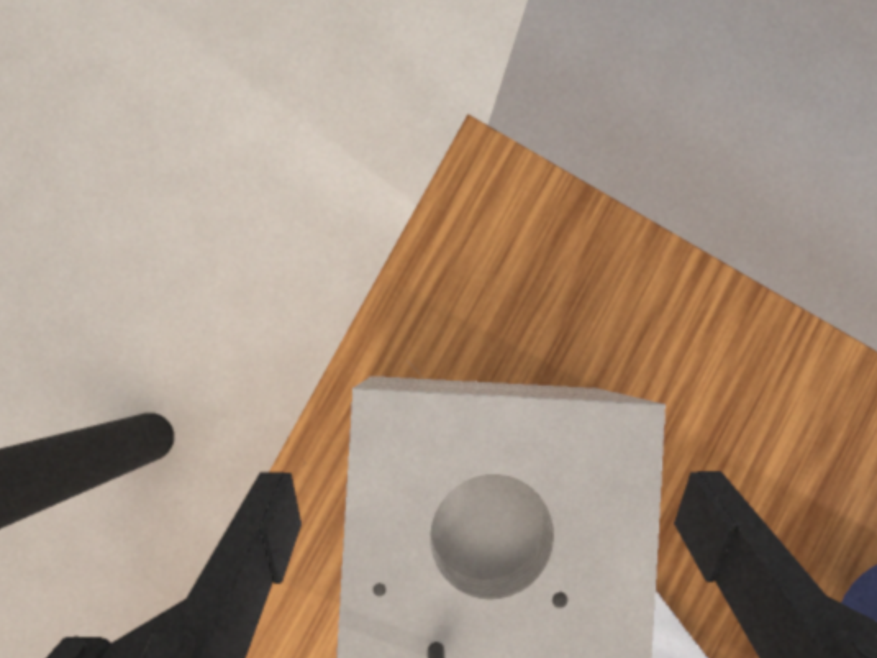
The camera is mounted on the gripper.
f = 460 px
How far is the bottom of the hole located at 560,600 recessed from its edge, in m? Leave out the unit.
0.005
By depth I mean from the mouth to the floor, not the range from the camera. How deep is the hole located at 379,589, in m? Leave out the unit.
0.004
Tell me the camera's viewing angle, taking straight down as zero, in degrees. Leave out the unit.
3
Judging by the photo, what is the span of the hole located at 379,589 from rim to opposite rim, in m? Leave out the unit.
0.005
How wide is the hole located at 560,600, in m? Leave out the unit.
0.006
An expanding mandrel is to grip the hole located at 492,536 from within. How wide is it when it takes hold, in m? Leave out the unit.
0.044
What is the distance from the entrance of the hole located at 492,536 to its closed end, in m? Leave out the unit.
0.014
